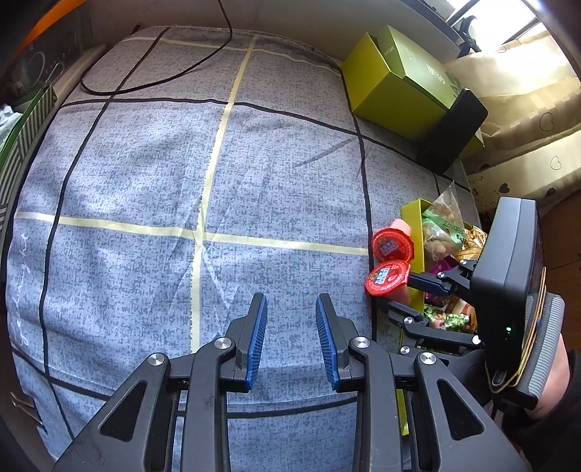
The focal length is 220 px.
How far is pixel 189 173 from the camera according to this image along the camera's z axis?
0.180 m

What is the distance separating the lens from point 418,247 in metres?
0.216

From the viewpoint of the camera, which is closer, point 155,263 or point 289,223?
point 155,263

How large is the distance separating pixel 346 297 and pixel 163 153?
0.224 meters

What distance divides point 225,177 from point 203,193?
0.026 metres

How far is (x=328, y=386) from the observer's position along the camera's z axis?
0.580 ft

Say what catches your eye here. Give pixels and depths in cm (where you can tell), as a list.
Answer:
- striped box (22,138)
- blue-grey checked cloth (182,174): 17.8 cm
- green box (392,87): 21.8 cm
- black block (454,134): 25.2 cm
- black cable (165,81)

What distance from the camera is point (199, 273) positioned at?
0.546 feet

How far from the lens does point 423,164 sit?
1.008 feet

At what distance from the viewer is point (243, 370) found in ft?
0.229

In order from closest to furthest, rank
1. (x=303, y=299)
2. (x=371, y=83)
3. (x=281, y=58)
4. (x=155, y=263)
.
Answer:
(x=155, y=263) → (x=303, y=299) → (x=371, y=83) → (x=281, y=58)

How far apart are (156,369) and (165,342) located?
0.103 meters

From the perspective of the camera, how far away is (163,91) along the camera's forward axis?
19.0cm

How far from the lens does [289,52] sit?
273 mm

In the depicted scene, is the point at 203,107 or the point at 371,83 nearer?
the point at 203,107

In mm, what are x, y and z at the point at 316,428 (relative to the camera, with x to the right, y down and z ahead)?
(26, 181, 163)

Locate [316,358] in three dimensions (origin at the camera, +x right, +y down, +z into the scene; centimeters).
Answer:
(2.5, 10.2, 17.9)

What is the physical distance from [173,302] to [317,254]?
0.132 meters
